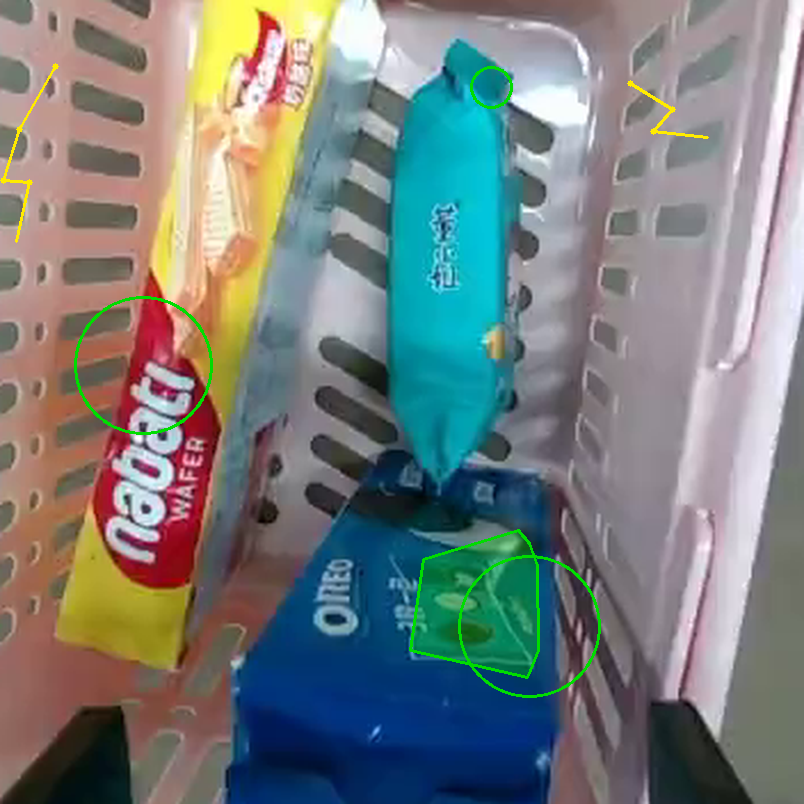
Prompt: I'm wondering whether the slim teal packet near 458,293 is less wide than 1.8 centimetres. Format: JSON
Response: {"estimate": false}

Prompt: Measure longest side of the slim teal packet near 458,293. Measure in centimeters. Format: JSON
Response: {"estimate_cm": 13.1}

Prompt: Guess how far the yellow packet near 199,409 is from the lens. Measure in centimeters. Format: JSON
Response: {"estimate_cm": 22.7}

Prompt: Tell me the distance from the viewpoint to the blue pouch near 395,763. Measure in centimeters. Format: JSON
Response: {"estimate_cm": 15.6}

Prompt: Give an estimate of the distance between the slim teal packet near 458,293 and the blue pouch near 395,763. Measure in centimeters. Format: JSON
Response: {"estimate_cm": 14.8}

